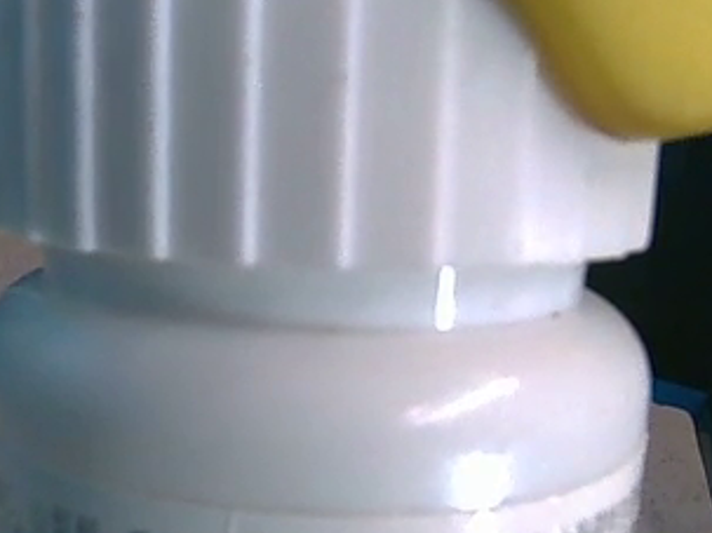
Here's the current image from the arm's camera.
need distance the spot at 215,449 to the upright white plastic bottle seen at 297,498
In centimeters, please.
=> 0.5 centimeters
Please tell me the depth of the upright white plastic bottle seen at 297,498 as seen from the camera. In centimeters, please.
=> 4.5 centimeters
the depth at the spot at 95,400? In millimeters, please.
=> 47 millimeters
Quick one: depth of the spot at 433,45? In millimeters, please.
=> 43 millimeters
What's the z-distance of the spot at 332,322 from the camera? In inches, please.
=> 1.8 inches
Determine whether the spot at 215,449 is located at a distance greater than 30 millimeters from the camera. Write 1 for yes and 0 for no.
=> 1
